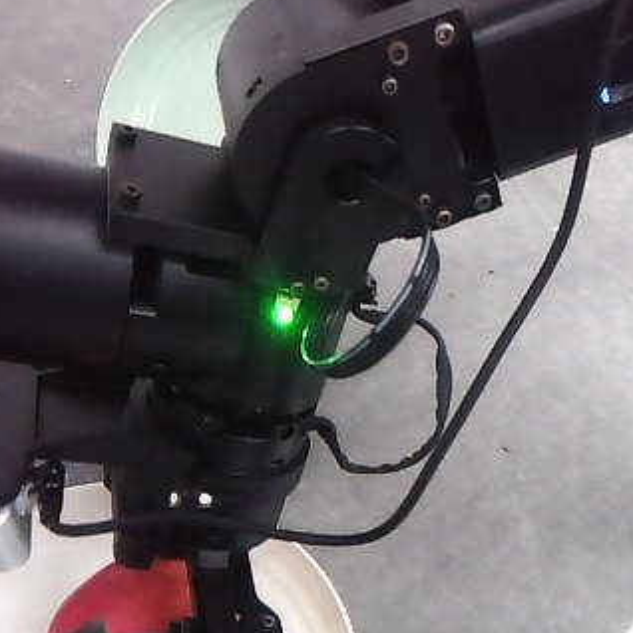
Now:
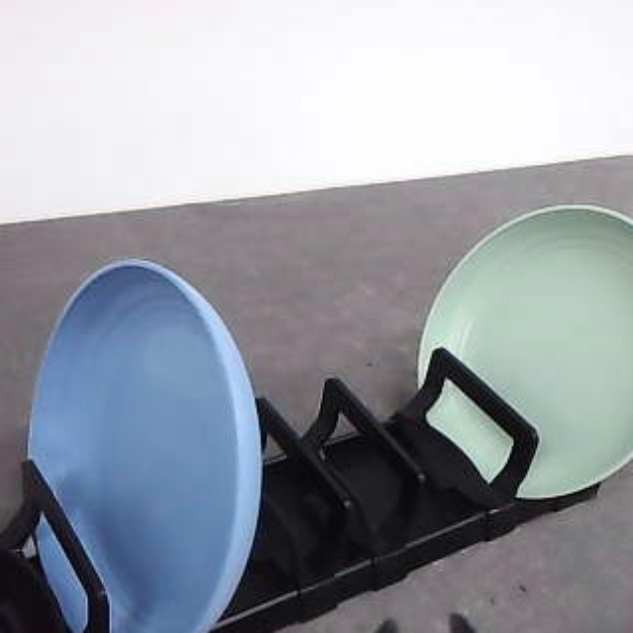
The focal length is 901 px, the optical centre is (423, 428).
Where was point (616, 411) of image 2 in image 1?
hidden
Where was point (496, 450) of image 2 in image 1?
hidden
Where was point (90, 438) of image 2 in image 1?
out of view
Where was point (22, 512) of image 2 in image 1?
out of view
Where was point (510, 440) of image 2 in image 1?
hidden
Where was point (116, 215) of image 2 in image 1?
out of view
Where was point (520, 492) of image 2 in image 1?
hidden
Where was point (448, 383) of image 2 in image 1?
hidden
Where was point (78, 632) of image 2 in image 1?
out of view
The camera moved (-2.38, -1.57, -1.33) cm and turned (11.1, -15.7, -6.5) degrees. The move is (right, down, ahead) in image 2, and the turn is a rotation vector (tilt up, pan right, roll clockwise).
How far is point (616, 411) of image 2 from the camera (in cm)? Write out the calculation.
Match in image 1: hidden, so can't triangulate
Depth ~ 58.2 cm
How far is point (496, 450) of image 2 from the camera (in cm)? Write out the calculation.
Match in image 1: hidden, so can't triangulate
Depth ~ 60.3 cm
